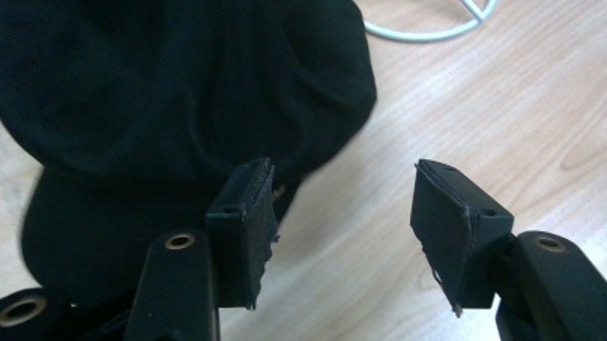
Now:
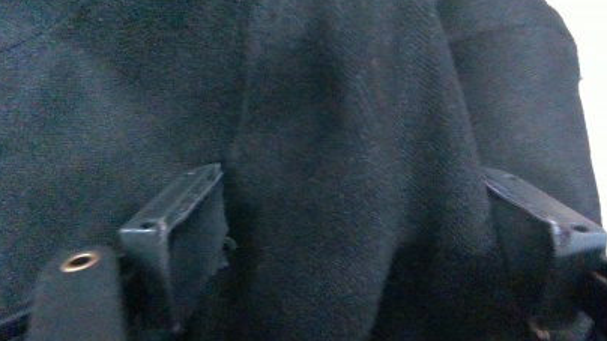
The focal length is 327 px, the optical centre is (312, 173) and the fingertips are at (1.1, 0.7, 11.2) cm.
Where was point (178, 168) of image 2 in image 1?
[128, 63]
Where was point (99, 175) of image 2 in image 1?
[80, 77]
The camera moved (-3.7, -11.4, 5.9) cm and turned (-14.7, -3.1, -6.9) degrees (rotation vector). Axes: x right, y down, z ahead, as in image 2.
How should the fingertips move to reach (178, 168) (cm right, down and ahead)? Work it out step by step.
Same point in image 1: (128, 63)
Lens distortion: small
With the camera's turn undone = (128, 63) rotated by (14.7, 3.1, 6.9) degrees = (148, -61)
Shift in y = -61 - 168 = -229 px
Pixels from centre = -61 - 173 = -234 px
Depth = (focal length * move down - pixels from centre * move ahead) / shift = (327 * (-11.4) - (-234) * 5.9) / (-229) = (-3727.8 - (-1380.6)) / (-229) = -2347.2 / (-229) = 10.2 cm
Right of the camera = (x - centre x) * depth / focal length = (178 - 312) * 10.2 / 327 = -4.2 cm
Down from the camera = (y - centre y) * depth / focal length = (168 - 173) * 10.2 / 327 = -0.2 cm
From the fingertips = (right, down, depth) - fingertips = (-4.2, -0.2, 10.2) - (1.1, 0.7, 11.2) = (-5.3, -0.9, -1.0) cm
Would the fingertips close on that exact spot? no
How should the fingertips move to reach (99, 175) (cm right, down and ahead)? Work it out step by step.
Same point in image 1: (80, 77)
Lens distortion: small
With the camera's turn undone = (80, 77) rotated by (14.7, 3.1, 6.9) degrees = (98, -48)
Shift in y = -48 - 175 = -223 px
Pixels from centre = -48 - 173 = -221 px
Depth = (focal length * move down - pixels from centre * move ahead) / shift = (327 * (-11.4) - (-221) * 5.9) / (-223) = (-3727.8 - (-1303.9)) / (-223) = -2423.9 / (-223) = 10.9 cm
Right of the camera = (x - centre x) * depth / focal length = (99 - 312) * 10.9 / 327 = -7.1 cm
Down from the camera = (y - centre y) * depth / focal length = (175 - 173) * 10.9 / 327 = 0.1 cm
From the fingertips = (right, down, depth) - fingertips = (-7.1, 0.1, 10.9) - (1.1, 0.7, 11.2) = (-8.2, -0.6, -0.3) cm
Would the fingertips close on that exact spot? no
